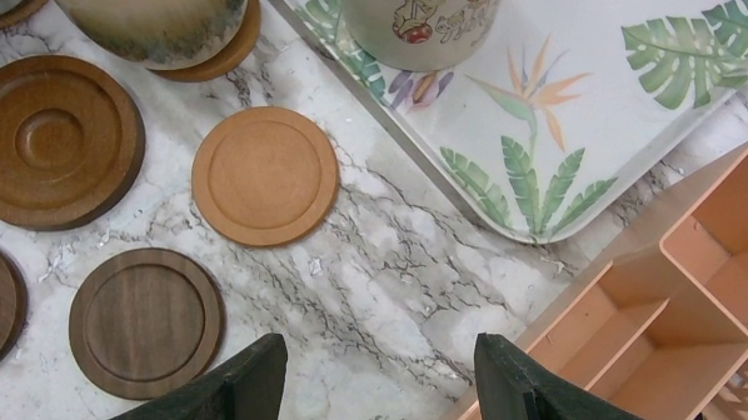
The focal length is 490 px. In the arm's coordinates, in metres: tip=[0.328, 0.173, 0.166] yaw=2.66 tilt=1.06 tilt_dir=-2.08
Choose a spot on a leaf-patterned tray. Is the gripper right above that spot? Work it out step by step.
Leaf-patterned tray: pixel (593, 74)
Going straight down, the gripper lands at: (376, 356)
Offset right in the picture ≈ 0.144 m
Offset up in the picture ≈ 0.182 m
Picture right, in the arm's axes = (cos(yaw), sin(yaw)) = (cos(2.66), sin(2.66)) = (-0.886, 0.463)
Picture up, in the arm's axes = (-sin(yaw), cos(yaw)) = (-0.463, -0.886)
Move = offset right · picture right + offset up · picture up = 0.144 · (-0.886, 0.463) + 0.182 · (-0.463, -0.886) = (-0.212, -0.095) m
New position = tip + move = (0.328, 0.173) + (-0.212, -0.095) = (0.116, 0.078) m
Length of the move = √((-0.212)² + (-0.095)²) = 0.232 m
Lined up (within 0.02 m)? 0.232 ≥ 0.02, so no
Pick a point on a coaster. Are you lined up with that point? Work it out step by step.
Coaster: pixel (265, 170)
Going straight down, the gripper lands at: (376, 356)
Offset right in the picture ≈ -0.068 m
Offset up in the picture ≈ 0.113 m
Picture right, in the arm's axes = (cos(yaw), sin(yaw)) = (cos(2.66), sin(2.66)) = (-0.886, 0.463)
Picture up, in the arm's axes = (-sin(yaw), cos(yaw)) = (-0.463, -0.886)
Move = offset right · picture right + offset up · picture up = -0.068 · (-0.886, 0.463) + 0.113 · (-0.463, -0.886) = (0.008, -0.132) m
New position = tip + move = (0.328, 0.173) + (0.008, -0.132) = (0.336, 0.041) m
Length of the move = √(0.008² + (-0.132)²) = 0.132 m
Lined up (within 0.02 m)? 0.132 ≥ 0.02, so no
